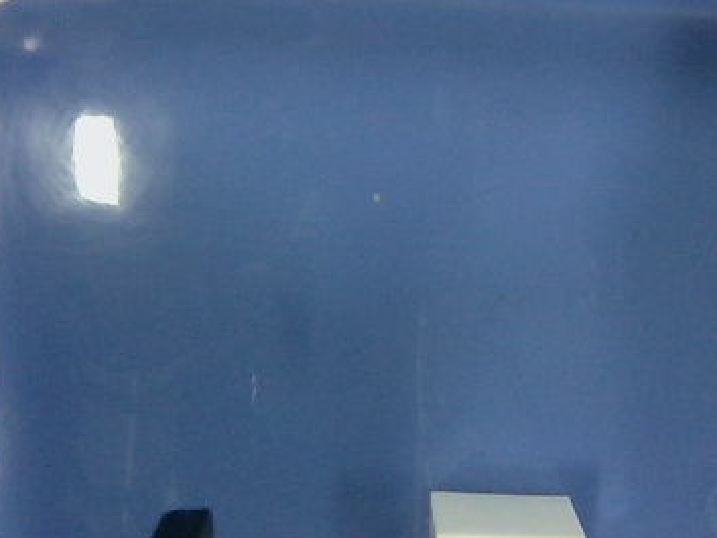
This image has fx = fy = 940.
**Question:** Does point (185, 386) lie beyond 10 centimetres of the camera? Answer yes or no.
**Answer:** Yes.

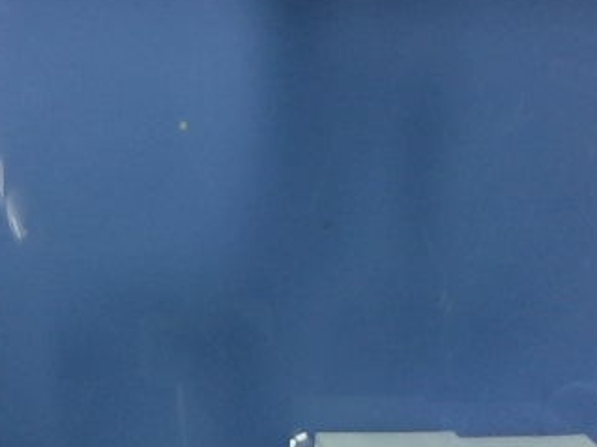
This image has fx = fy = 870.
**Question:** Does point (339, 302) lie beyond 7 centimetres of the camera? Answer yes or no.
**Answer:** Yes.

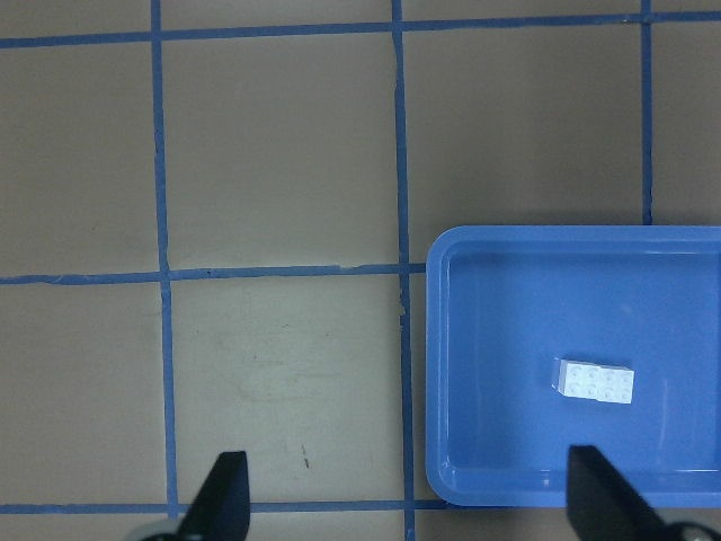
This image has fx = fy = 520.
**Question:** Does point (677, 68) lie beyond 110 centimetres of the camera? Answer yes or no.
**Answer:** No.

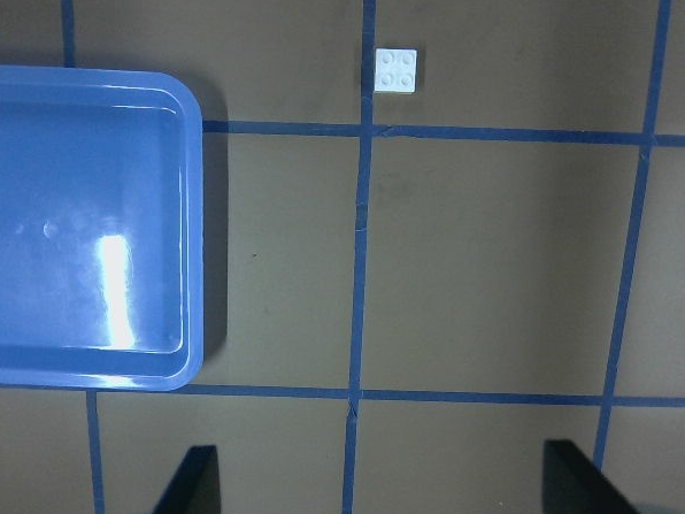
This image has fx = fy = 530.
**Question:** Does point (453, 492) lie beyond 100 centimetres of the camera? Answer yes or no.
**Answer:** No.

